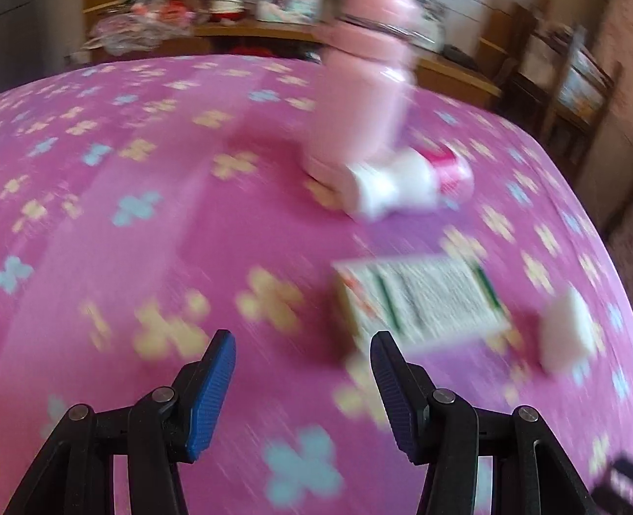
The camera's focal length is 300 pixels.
- What's the distance to the point at (396, 118) from the camera position (cm)? Tell me briefly.
- Roughly 20.5 cm.
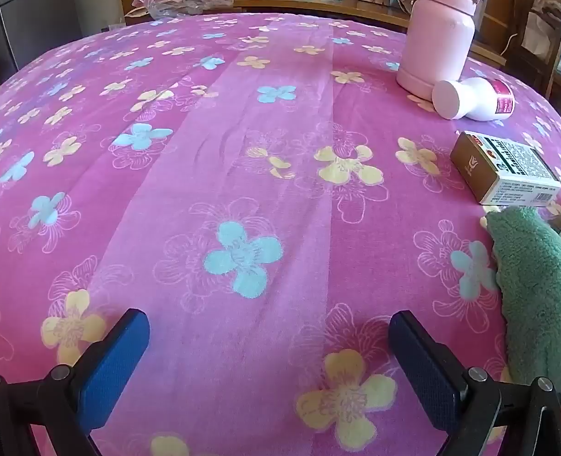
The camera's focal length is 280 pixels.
- What's the distance to the point at (87, 288) from the camera position (cm)? Tell me briefly.
- Roughly 11.5 cm.
